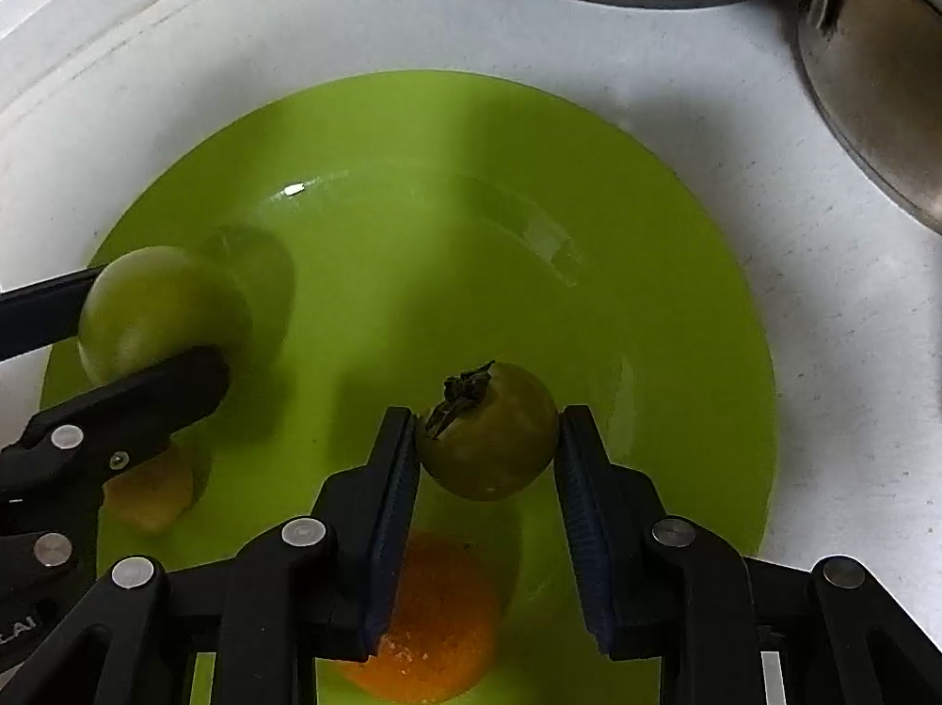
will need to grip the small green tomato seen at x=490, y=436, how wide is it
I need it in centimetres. 2.5 cm.
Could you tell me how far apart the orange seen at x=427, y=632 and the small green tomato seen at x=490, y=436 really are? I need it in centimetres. 4.1 cm.
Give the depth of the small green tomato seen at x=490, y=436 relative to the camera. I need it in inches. 4.1 in.
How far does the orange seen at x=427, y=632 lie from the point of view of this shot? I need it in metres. 0.094 m.
